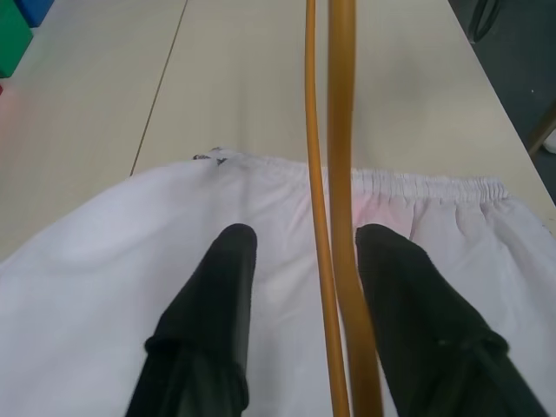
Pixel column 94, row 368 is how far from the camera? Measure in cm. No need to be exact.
It's roughly 20 cm from the lens.
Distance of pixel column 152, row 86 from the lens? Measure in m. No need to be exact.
Looks like 0.40 m.
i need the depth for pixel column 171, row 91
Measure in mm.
Depth: 392 mm.
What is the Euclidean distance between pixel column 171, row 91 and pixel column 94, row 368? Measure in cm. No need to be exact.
Looks like 30 cm.
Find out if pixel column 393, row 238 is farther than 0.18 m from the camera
No
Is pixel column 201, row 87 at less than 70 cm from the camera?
Yes
